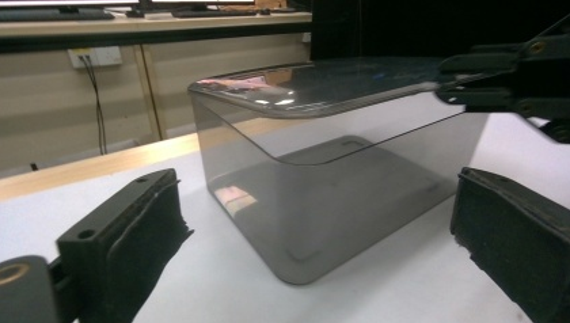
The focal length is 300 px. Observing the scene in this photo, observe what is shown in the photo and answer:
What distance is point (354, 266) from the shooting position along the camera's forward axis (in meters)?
0.217

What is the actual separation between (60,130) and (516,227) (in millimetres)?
1480

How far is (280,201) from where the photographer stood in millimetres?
173

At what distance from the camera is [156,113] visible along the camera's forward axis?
4.616ft

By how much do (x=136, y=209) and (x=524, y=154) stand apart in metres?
0.455

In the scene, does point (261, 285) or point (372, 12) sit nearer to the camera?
point (261, 285)

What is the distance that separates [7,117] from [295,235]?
1368mm

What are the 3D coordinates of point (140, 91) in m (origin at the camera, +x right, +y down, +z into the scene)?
(-0.646, -0.312, 1.313)

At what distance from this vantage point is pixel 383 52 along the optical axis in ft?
4.557

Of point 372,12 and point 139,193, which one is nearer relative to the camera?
point 139,193

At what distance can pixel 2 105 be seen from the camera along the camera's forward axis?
104.7 centimetres

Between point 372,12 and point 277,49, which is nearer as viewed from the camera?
point 372,12

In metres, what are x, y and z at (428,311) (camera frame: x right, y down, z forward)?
(0.091, 0.096, 0.187)

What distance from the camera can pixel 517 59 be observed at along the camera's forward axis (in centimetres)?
17.6

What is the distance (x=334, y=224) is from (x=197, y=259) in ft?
0.356

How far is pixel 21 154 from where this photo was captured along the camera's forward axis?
1140 mm

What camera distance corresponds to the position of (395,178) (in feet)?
0.675

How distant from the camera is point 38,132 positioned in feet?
3.753

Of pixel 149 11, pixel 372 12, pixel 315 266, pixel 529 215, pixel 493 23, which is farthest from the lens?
pixel 149 11

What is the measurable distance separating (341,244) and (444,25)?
1.262 metres

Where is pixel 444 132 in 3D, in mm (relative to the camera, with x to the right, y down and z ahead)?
(119, -22, 218)

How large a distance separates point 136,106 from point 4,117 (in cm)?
44.3

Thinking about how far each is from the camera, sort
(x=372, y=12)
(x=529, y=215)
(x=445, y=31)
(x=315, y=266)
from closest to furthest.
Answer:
(x=529, y=215)
(x=315, y=266)
(x=445, y=31)
(x=372, y=12)
